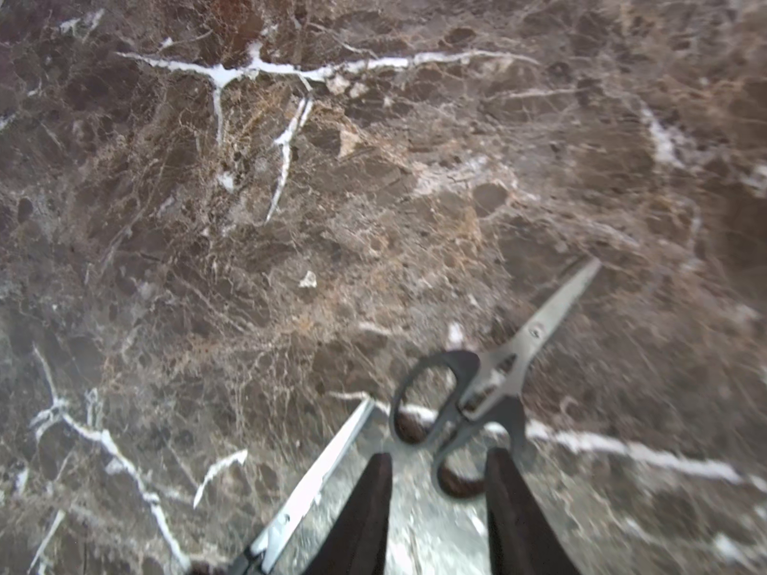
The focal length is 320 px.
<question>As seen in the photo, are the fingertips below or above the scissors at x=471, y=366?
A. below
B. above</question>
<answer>A. below</answer>
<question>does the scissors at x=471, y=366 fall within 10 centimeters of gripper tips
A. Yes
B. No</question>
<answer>A. Yes</answer>
